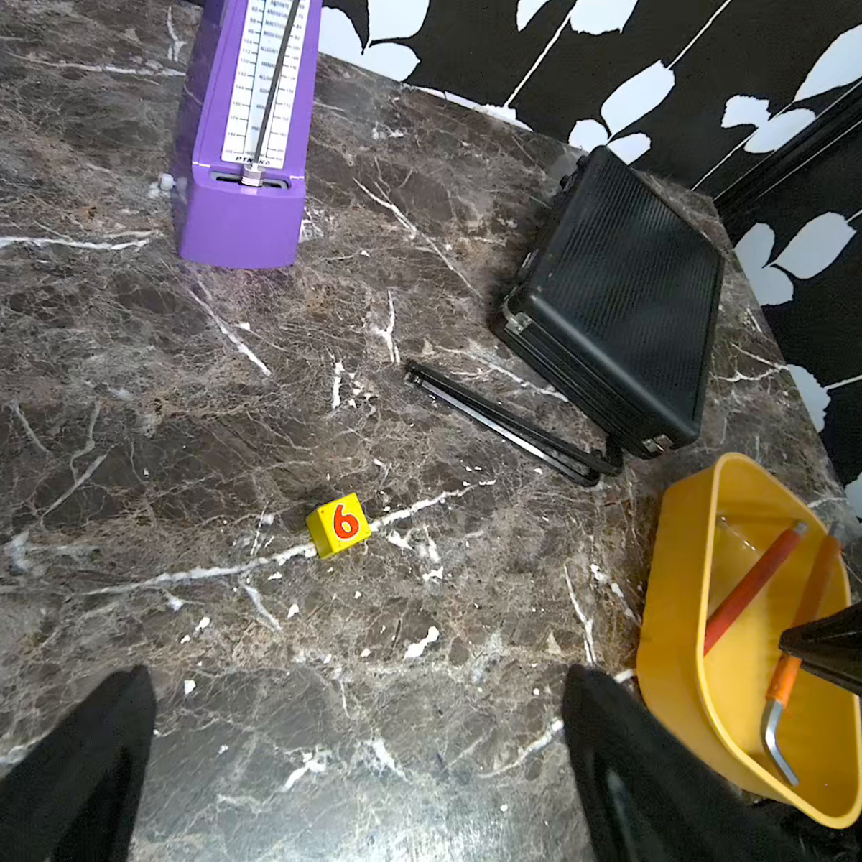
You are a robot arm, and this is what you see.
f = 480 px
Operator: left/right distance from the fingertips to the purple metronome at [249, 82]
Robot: 6.9 cm left
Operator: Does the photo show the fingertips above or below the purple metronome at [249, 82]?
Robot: Below
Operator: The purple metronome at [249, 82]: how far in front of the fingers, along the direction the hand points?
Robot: Roughly 27.4 cm
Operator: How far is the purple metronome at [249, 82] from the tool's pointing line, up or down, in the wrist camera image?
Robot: 12.6 cm up
